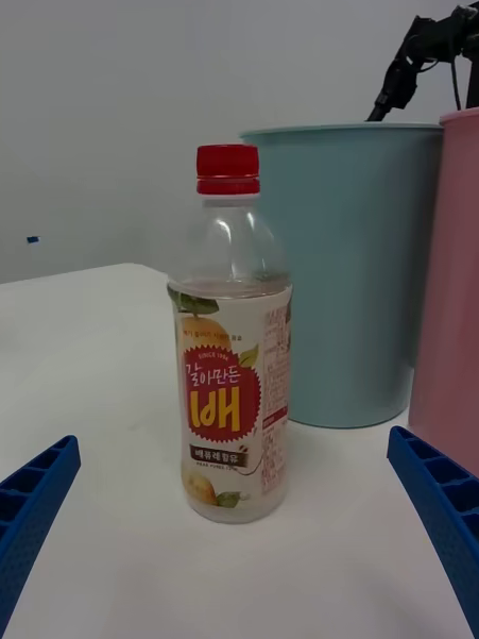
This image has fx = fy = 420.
Q1. How far into the scene is pixel (203, 403), counting from the camera? Give it in inches. Roughly is fine. Tell me briefly.
A1. Roughly 9 inches.

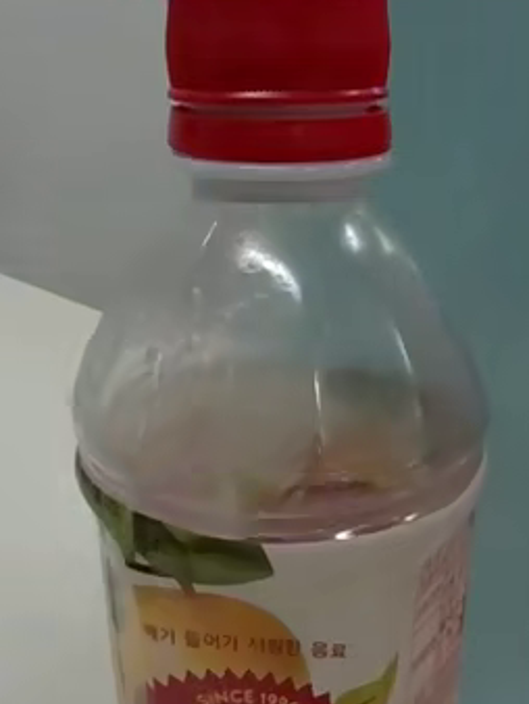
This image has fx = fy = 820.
Q2. How far into the scene is pixel (340, 211), counting from the camera? Give it in inches. Roughly is fine. Tell me briefly.
A2. Roughly 5 inches.

